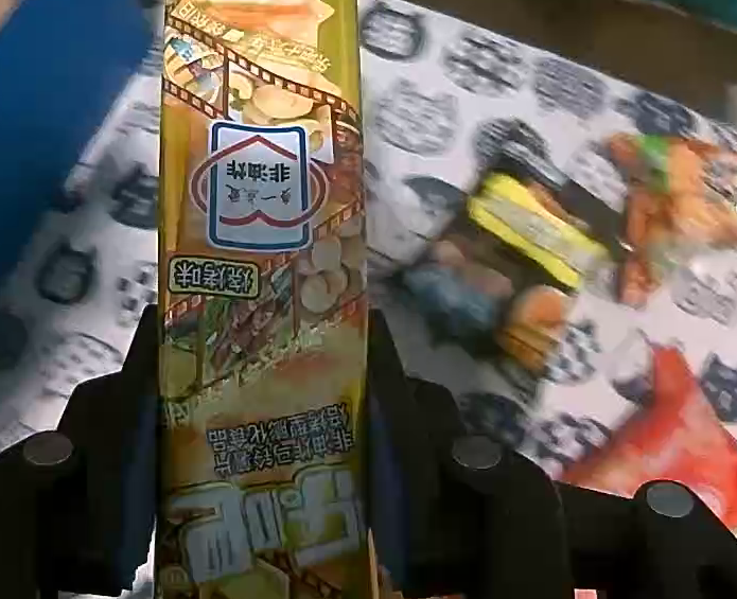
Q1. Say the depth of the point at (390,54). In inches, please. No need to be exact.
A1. 13 in

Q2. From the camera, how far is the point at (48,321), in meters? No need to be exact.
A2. 0.28 m

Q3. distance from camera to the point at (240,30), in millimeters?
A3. 115 mm

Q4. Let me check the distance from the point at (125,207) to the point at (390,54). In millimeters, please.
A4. 155 mm

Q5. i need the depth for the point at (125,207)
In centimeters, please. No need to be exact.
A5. 29 cm

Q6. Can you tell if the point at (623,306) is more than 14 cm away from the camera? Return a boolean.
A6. true

